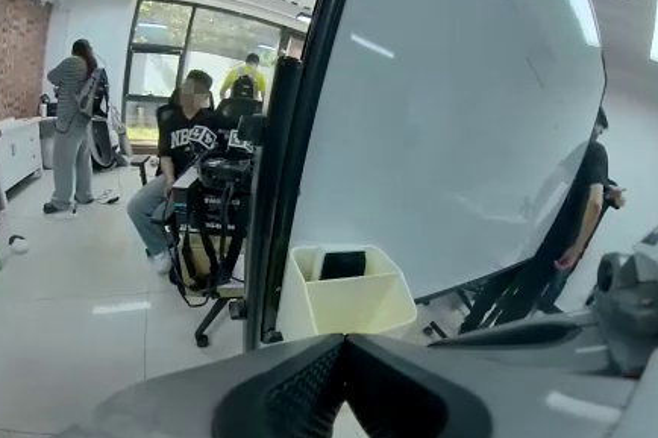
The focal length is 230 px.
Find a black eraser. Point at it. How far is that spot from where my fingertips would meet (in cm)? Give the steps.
Where the fingertips would meet: pixel (348, 317), depth ≈ 11.0 cm
Black eraser: pixel (341, 265), depth ≈ 24.7 cm
Forward = object depth − fingertip depth = 24.7 − 11.0 = 13.7 cm
Right of the fingertips ≈ 0.2 cm
Down from the fingertips ≈ 0.5 cm
Distance = √(forward² + right² + down²) = √(13.7² + 0.2² + 0.5²) = 13.7 cm
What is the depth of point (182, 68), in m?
2.783
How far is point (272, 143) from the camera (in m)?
0.171
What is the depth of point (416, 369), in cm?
6.5
